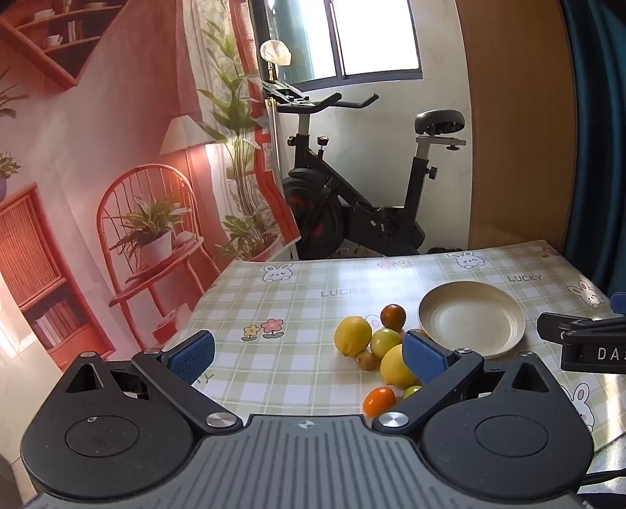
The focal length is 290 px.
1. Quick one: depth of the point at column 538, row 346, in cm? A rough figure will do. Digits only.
35
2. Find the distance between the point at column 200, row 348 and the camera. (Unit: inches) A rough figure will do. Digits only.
5
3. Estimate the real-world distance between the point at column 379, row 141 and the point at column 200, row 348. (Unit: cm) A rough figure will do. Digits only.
150
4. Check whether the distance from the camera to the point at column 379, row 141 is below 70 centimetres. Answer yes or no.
no
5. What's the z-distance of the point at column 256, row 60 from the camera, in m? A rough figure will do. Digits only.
1.07
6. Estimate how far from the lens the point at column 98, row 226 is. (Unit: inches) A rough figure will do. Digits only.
27
